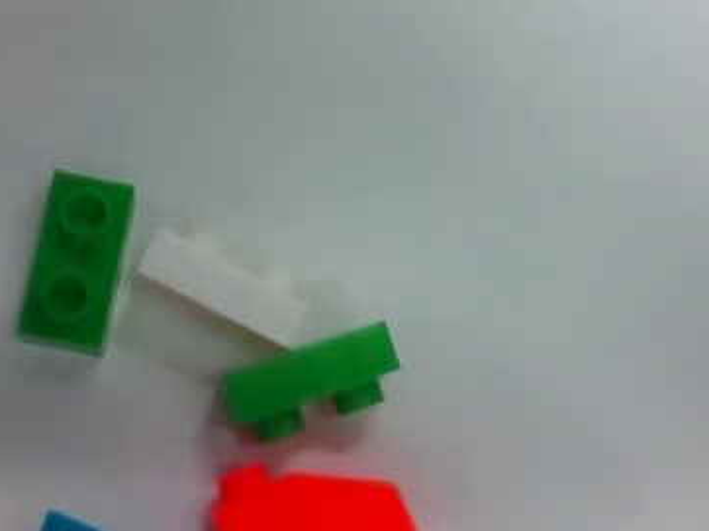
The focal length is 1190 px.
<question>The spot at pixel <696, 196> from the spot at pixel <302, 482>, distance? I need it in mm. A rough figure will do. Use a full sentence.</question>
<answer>The estimated distance from the spot at pixel <302, 482> to the spot at pixel <696, 196> is 102 millimetres.</answer>
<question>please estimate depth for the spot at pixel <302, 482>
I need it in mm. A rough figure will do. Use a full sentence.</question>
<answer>The spot at pixel <302, 482> lies at roughly 210 millimetres from the camera.</answer>
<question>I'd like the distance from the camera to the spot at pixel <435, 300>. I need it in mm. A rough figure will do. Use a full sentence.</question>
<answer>The depth at the spot at pixel <435, 300> is 234 millimetres.</answer>
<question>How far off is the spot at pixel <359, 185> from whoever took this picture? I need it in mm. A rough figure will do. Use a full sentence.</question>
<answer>The depth at the spot at pixel <359, 185> is 235 millimetres.</answer>
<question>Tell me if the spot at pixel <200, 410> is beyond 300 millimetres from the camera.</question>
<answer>no</answer>
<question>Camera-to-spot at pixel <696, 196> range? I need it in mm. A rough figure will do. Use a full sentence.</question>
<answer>Along the camera's viewing axis, the spot at pixel <696, 196> is 248 millimetres out.</answer>
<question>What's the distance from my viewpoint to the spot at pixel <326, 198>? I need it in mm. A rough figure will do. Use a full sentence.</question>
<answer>Looking through the camera, the spot at pixel <326, 198> is about 233 millimetres away.</answer>
